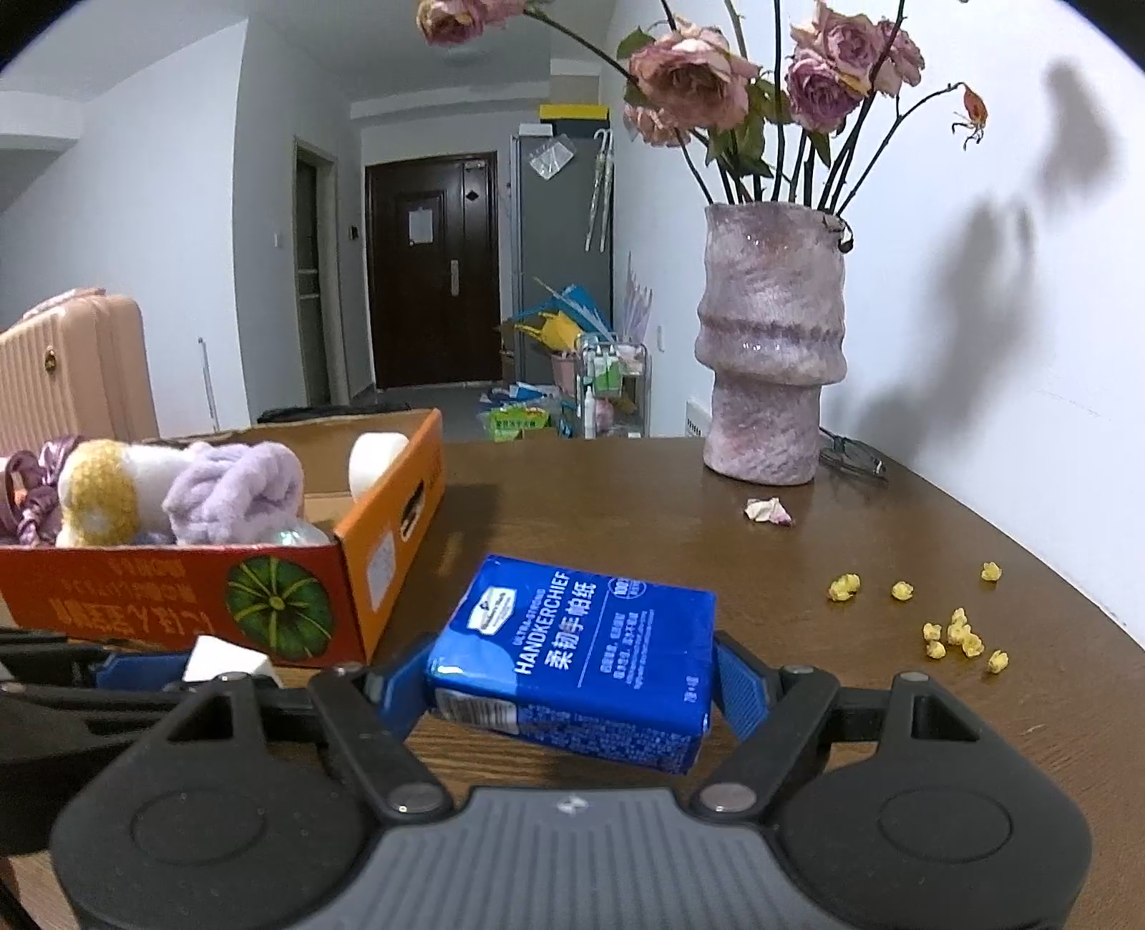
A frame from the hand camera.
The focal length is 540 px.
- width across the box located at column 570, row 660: 2.6 in
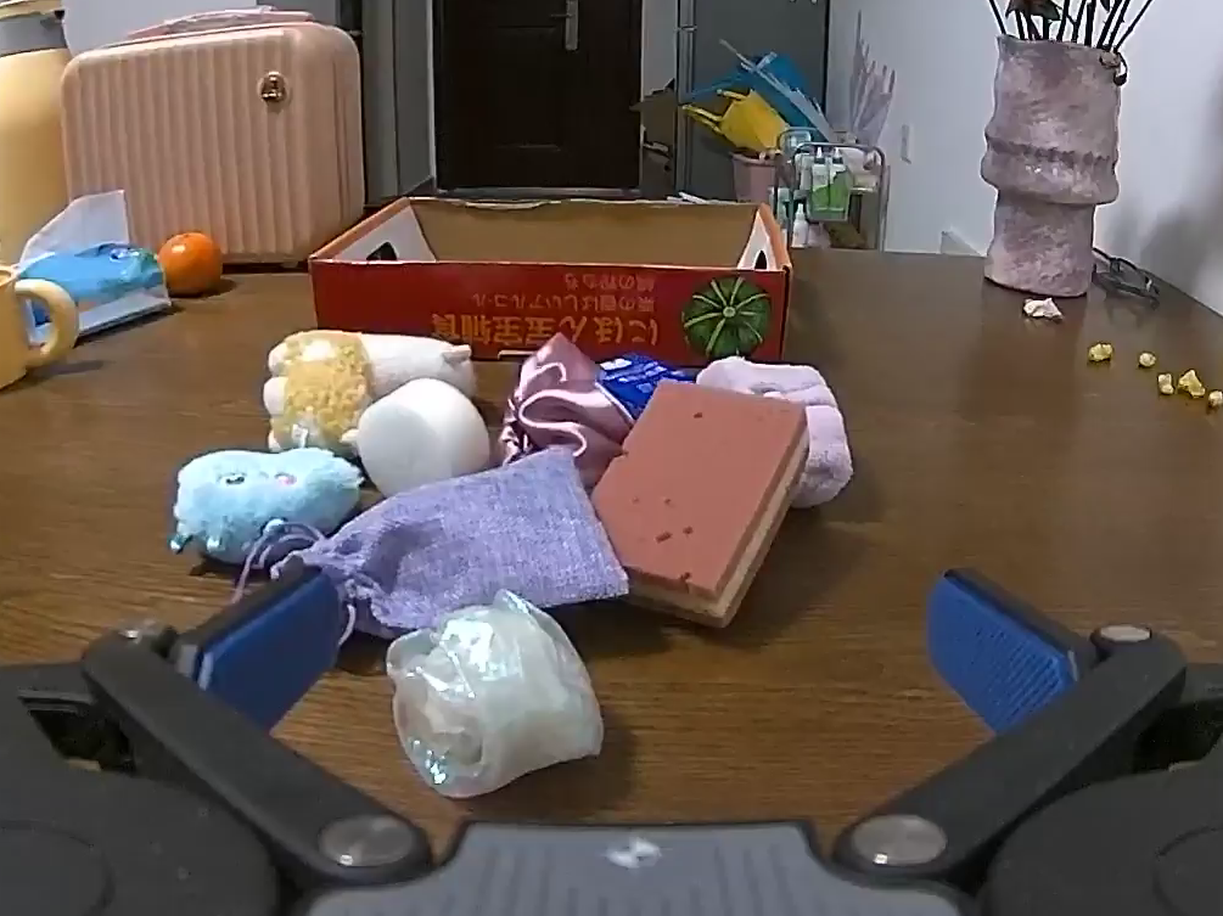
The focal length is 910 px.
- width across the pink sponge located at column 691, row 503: 2.9 in
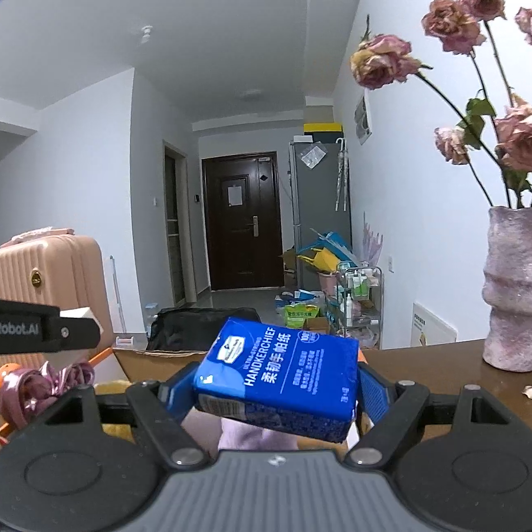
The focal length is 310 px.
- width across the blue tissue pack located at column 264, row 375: 2.6 in
